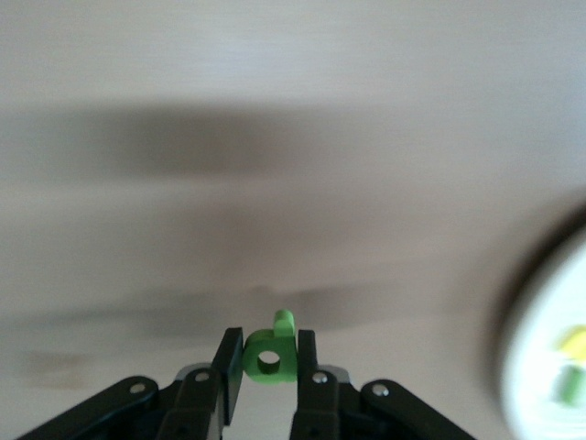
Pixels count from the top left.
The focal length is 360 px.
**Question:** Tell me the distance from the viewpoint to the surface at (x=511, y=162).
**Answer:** Somewhere near 184 millimetres.

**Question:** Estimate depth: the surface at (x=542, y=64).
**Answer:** Estimated at 170 millimetres.

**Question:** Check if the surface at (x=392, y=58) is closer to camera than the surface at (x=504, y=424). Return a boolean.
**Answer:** true

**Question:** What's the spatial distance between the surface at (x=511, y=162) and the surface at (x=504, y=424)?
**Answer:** 188 millimetres

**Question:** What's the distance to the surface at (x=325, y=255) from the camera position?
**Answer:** That's 187 millimetres.

